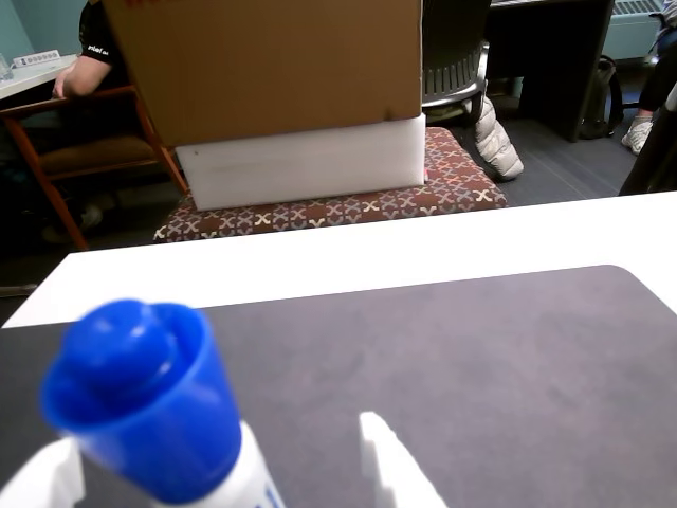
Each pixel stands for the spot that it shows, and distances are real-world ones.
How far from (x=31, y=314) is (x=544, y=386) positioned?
0.980 feet

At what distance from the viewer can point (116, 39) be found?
1.603 ft

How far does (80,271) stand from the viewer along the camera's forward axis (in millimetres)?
273

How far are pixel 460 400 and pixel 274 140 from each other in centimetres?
51.3

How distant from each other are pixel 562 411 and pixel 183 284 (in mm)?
222

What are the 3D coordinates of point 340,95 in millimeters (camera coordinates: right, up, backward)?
(5, 241, -542)

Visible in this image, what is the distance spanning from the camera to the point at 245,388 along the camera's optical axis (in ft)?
0.572

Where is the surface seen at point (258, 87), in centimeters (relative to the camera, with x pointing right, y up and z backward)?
(-11.2, 24.7, -52.9)

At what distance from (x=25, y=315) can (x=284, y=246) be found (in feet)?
0.566

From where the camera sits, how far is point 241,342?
0.198 metres

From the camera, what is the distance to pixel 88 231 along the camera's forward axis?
182.3cm

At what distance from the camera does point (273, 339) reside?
197 mm

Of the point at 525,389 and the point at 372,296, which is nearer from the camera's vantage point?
the point at 525,389

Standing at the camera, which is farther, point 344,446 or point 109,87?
point 109,87

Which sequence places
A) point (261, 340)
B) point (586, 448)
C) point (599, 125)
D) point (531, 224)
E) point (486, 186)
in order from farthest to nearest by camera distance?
point (599, 125) → point (486, 186) → point (531, 224) → point (261, 340) → point (586, 448)

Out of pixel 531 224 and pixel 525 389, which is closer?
pixel 525 389

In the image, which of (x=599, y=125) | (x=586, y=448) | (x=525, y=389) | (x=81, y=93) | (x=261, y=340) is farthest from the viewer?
(x=599, y=125)

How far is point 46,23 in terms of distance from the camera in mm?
2191

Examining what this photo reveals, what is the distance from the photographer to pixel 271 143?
1.912 feet

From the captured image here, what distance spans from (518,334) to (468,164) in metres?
0.572

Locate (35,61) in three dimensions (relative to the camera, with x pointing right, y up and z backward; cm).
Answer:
(-169.2, 111.0, -202.0)

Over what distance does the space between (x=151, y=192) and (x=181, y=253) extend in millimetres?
2145

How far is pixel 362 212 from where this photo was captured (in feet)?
1.970
